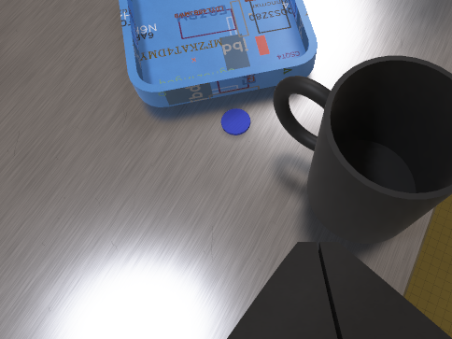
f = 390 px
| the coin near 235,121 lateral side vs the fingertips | Left |
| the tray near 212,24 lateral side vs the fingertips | Left |
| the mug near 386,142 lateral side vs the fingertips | Right |
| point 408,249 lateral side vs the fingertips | Right |
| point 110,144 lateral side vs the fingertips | Left |
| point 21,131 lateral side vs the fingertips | Left |
